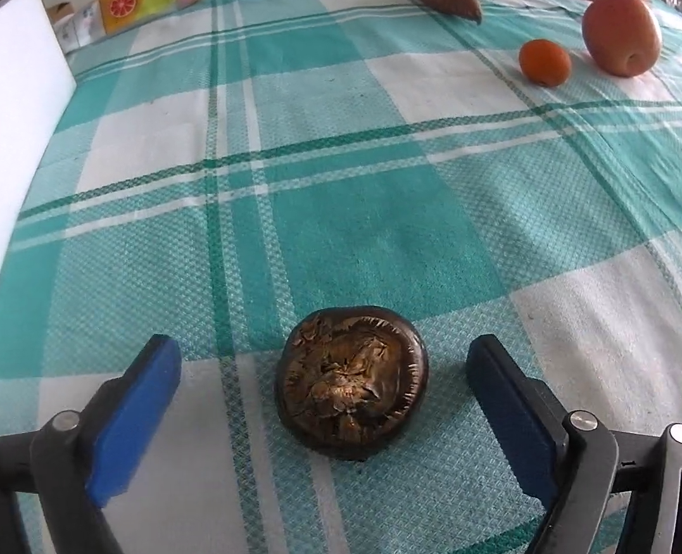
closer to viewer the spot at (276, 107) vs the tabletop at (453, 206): tabletop at (453, 206)
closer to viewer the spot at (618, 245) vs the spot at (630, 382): spot at (630, 382)
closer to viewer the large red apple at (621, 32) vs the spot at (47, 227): spot at (47, 227)
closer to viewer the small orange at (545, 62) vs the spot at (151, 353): spot at (151, 353)
